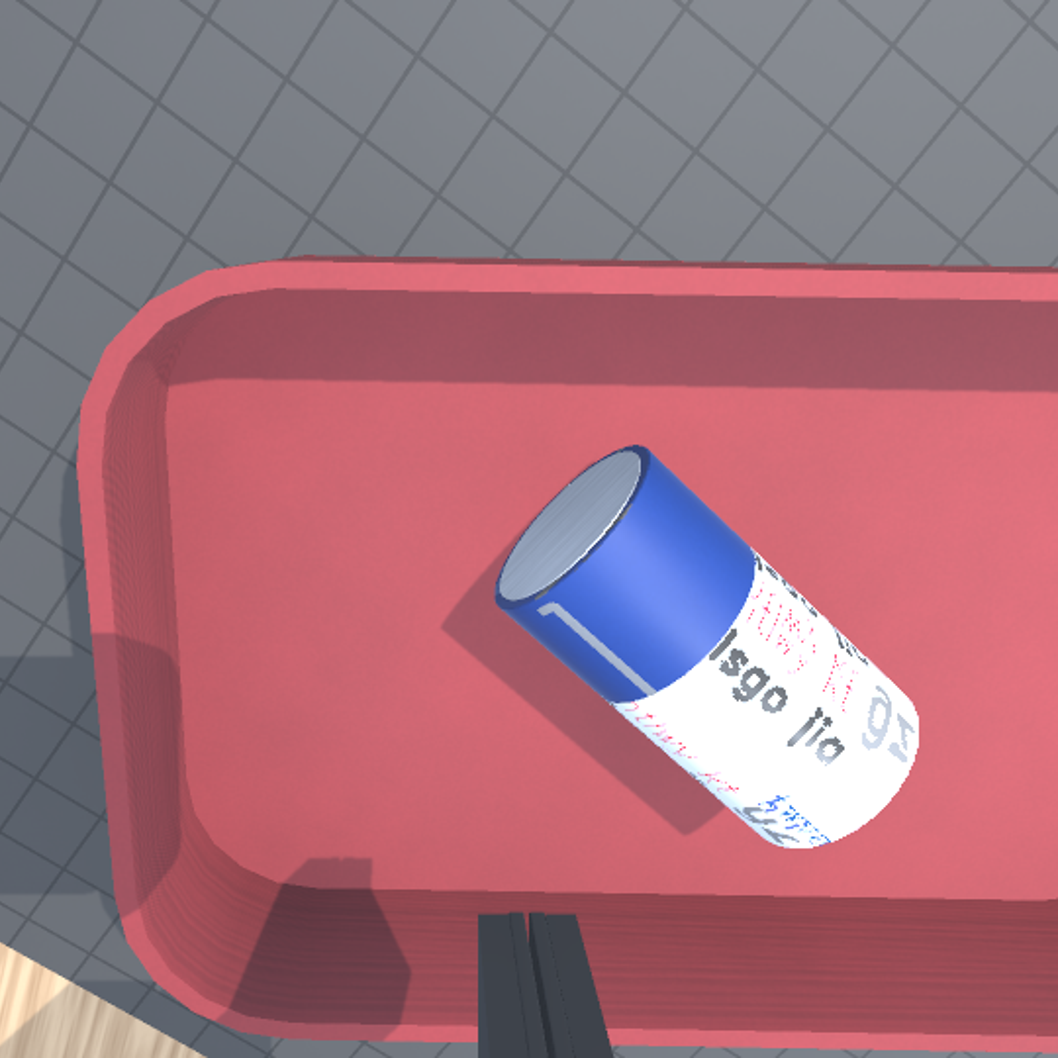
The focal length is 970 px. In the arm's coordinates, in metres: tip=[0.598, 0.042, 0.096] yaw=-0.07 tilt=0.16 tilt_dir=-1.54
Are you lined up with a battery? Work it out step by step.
Battery: pixel (710, 651)
Where the gripper would land: (487, 708)
Offset right in the image ≈ 0.029 m
Offset up in the image ≈ 0.026 m
Image right, in the arm's axes = (cos(yaw), sin(yaw)) = (cos(-0.07), sin(-0.07)) = (0.998, -0.070)
Image up, in the arm's axes = (-sin(yaw), cos(yaw)) = (0.070, 0.998)
Move = offset right · image right + offset up · image up = 0.029 · (0.998, -0.070) + 0.026 · (0.070, 0.998) = (0.031, 0.024) m
New position = tip + move = (0.598, 0.042) + (0.031, 0.024) = (0.629, 0.066) m
Distance to move = √(0.031² + 0.024²) = 0.039 m
Lined up (within 0.02 m)? 0.039 ≥ 0.02, so no
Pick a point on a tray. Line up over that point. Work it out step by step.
Tray: pixel (484, 774)
Where the gripper would land: (487, 708)
Offset right in the image ≈ 0.000 m
Offset up in the image ≈ -0.013 m
Image right, in the arm's axes = (cos(yaw), sin(yaw)) = (cos(-0.07), sin(-0.07)) = (0.998, -0.070)
Image up, in the arm's axes = (-sin(yaw), cos(yaw)) = (0.070, 0.998)
Move = offset right · image right + offset up · image up = 0.000 · (0.998, -0.070) + (-0.013) · (0.070, 0.998) = (-0.001, -0.013) m
New position = tip + move = (0.598, 0.042) + (-0.001, -0.013) = (0.597, 0.029) m
Distance to move = √((-0.001)² + (-0.013)²) = 0.013 m
Lined up before moving (within 0.02 m)? 0.013 < 0.02, so yes
